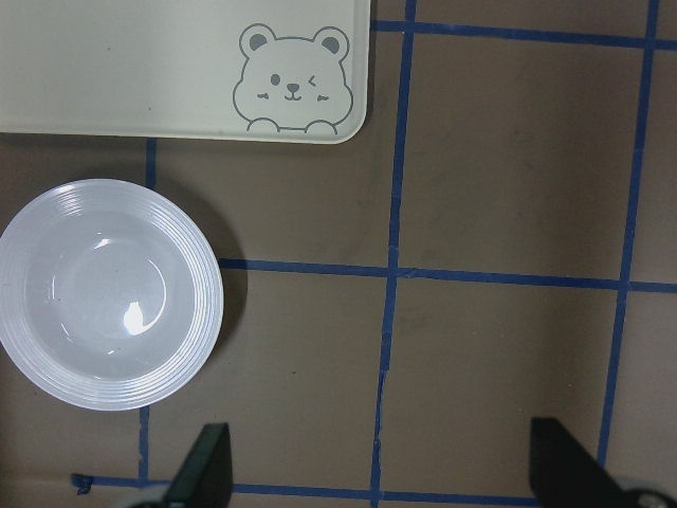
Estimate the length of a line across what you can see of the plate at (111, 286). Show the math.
Real size ~ 22.3 cm
Edges: (111, 180), (111, 410)
Size in pixels = 410 - 180 = 230 px
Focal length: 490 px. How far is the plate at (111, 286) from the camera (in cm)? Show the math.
Distance from the camera = focal length * real size / size in pixels = 490 * 22.3 / 230 = 47.5 cm
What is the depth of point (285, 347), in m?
0.51
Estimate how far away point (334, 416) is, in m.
0.51
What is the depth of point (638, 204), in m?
0.49
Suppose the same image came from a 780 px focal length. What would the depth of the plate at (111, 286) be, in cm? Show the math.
Distance from the camera = focal length * real size / size in pixels = 780 * 22.3 / 230 = 75.6 cm
